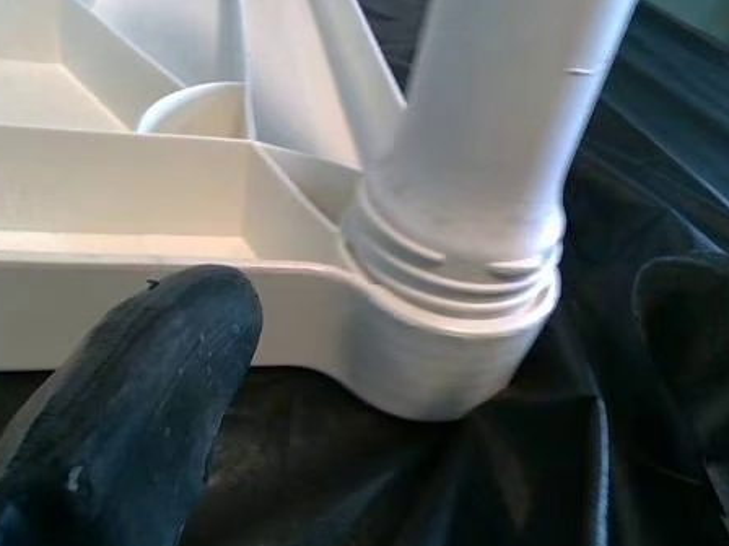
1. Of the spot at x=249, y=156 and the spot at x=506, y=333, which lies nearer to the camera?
the spot at x=506, y=333
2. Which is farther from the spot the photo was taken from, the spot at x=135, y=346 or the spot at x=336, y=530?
the spot at x=336, y=530
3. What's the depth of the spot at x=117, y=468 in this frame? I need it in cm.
6.2 centimetres
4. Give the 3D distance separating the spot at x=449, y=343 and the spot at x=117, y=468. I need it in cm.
7.1 centimetres
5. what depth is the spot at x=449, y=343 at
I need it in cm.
12.2 centimetres
